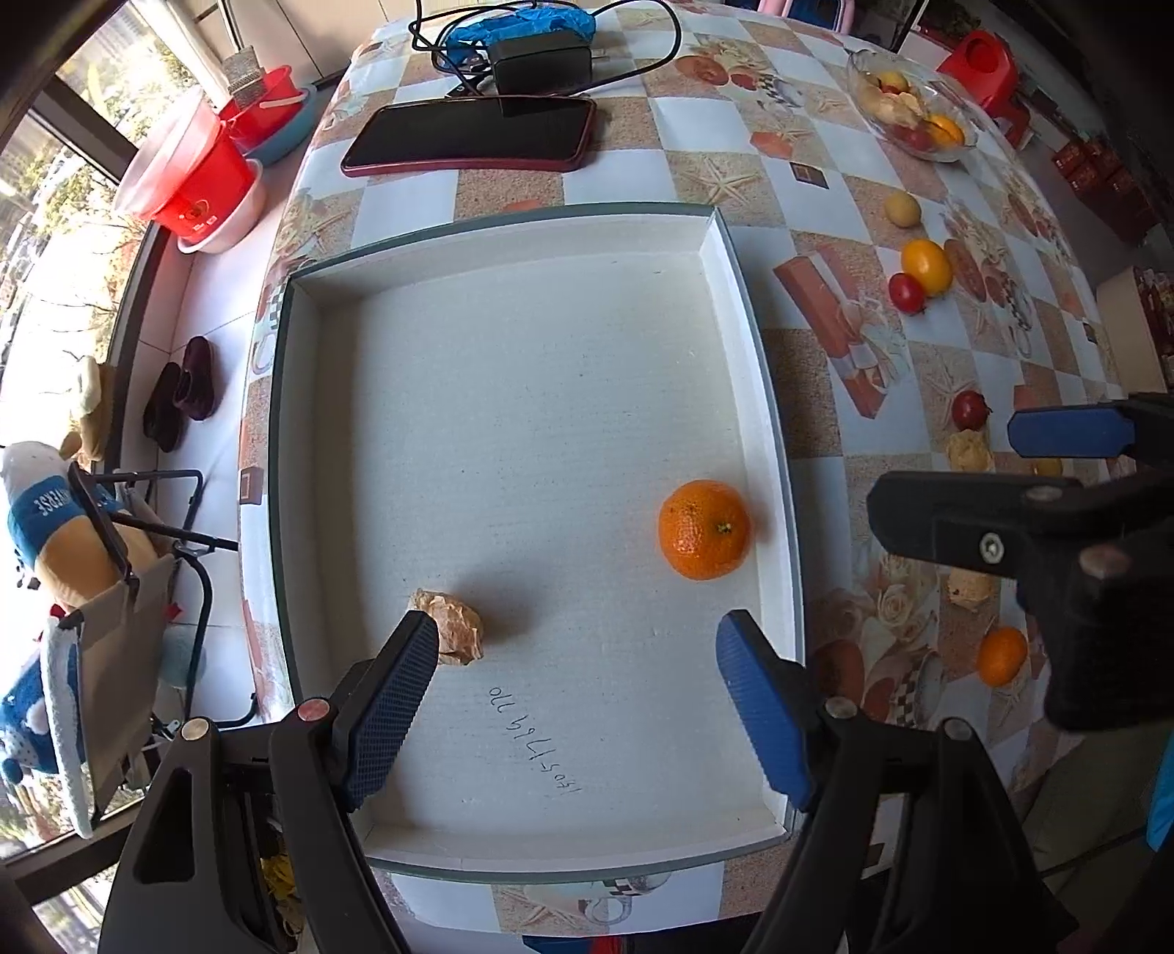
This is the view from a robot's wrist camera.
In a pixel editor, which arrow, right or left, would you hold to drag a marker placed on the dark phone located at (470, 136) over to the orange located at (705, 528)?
Right.
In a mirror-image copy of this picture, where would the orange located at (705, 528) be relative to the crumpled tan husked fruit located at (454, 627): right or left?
Left.
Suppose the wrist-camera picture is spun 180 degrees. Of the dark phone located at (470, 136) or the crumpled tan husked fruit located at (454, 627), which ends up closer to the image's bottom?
The dark phone.
